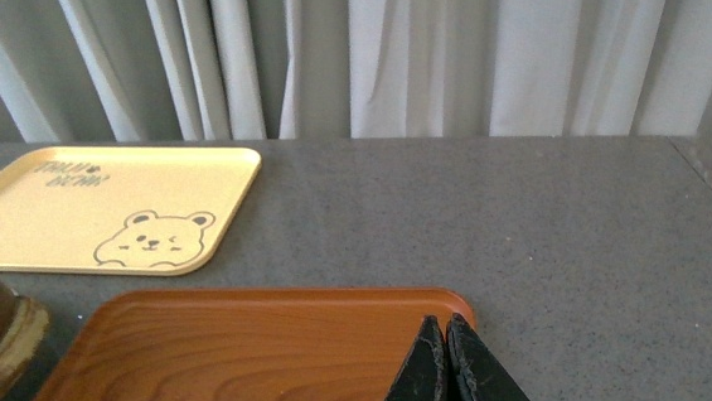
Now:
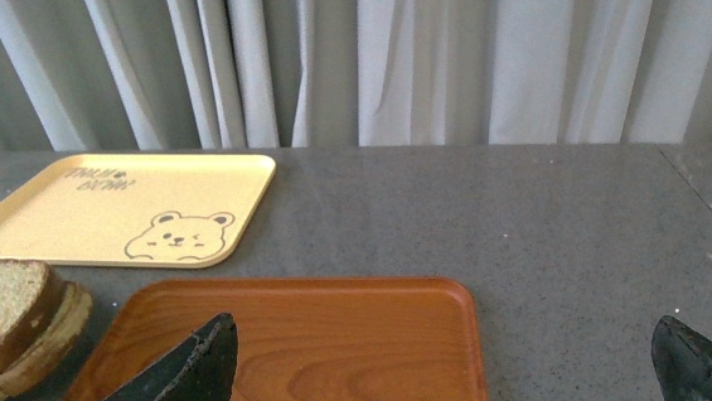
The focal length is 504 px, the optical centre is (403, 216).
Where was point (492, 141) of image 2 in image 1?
[493, 134]
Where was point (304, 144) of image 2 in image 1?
[292, 136]
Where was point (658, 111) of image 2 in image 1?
[671, 102]
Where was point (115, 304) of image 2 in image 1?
[80, 317]
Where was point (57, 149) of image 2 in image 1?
[28, 141]
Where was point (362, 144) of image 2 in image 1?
[354, 136]
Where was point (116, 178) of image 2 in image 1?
[89, 173]
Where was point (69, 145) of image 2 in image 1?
[41, 137]
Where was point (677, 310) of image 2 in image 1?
[697, 325]
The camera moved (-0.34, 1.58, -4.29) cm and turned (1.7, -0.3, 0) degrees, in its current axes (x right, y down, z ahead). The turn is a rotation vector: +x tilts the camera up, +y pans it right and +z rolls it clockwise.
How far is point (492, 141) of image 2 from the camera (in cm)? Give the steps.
Same point in image 1: (493, 134)
Lens distortion: small
With the camera's turn undone = (493, 134) rotated by (-1.7, 0.3, 0) degrees = (495, 149)
Disparity in y = 149 - 141 = 8 px, too small to triangulate
Estimated depth ~ 70.7 cm
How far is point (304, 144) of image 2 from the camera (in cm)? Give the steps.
Same point in image 1: (292, 136)
Lens distortion: small
With the camera's turn undone = (292, 136) rotated by (-1.7, 0.3, 0) degrees = (295, 151)
Disparity in x = 295 - 304 = -9 px, too small to triangulate
Estimated depth ~ 71.8 cm
